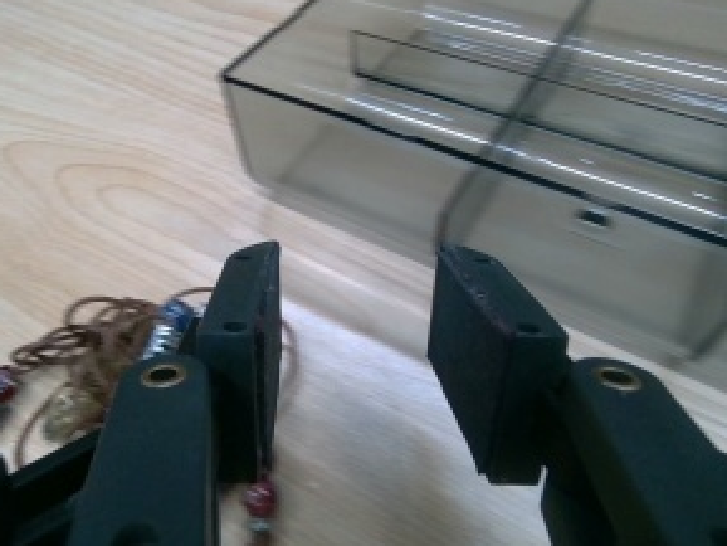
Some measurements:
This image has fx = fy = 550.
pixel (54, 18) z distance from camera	247 mm.
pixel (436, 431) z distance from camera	125 mm.
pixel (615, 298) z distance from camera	129 mm.
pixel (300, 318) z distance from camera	144 mm.
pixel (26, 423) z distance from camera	126 mm.
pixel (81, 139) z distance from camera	191 mm.
